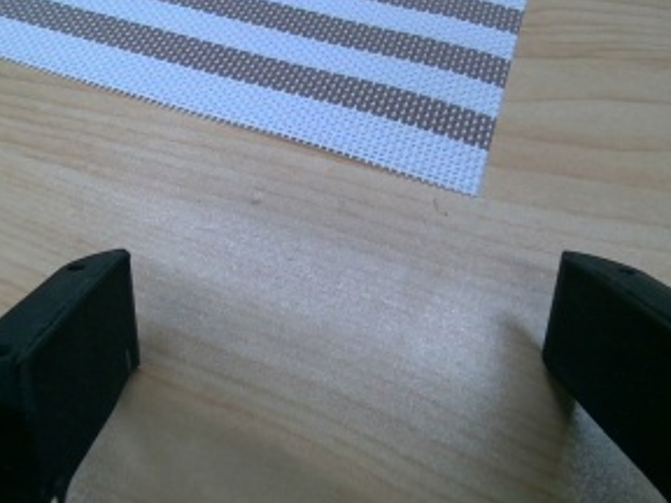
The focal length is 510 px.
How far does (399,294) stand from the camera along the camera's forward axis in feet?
0.36

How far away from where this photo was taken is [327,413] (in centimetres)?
9.8

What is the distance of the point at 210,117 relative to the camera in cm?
12.9

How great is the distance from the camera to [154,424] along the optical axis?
0.09 metres

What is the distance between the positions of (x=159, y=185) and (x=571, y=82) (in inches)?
4.46

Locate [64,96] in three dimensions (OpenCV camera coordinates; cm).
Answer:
(-7.4, -4.2, 13.0)

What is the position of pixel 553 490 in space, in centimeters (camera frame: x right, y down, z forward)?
(3.9, 4.3, 9.4)

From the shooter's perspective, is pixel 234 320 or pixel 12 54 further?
pixel 12 54

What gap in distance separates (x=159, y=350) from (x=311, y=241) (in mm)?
40

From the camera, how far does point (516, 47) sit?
5.80 inches

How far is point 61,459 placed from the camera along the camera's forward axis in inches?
2.46

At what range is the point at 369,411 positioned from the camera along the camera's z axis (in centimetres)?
9.8

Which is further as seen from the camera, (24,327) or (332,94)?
(332,94)

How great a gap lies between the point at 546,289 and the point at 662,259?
29 mm

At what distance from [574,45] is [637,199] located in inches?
2.06

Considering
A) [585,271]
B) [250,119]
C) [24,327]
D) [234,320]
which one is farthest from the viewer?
[250,119]

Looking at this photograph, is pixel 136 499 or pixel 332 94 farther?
pixel 332 94

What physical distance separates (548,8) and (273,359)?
13.4cm

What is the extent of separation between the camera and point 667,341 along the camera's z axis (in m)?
0.07

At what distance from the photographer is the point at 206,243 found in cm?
11.3

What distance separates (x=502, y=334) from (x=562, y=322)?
21mm

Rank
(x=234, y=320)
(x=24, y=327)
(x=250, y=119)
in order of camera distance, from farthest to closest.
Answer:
(x=250, y=119) → (x=234, y=320) → (x=24, y=327)

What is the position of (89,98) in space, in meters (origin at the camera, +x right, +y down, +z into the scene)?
(-0.066, -0.041, 0.130)
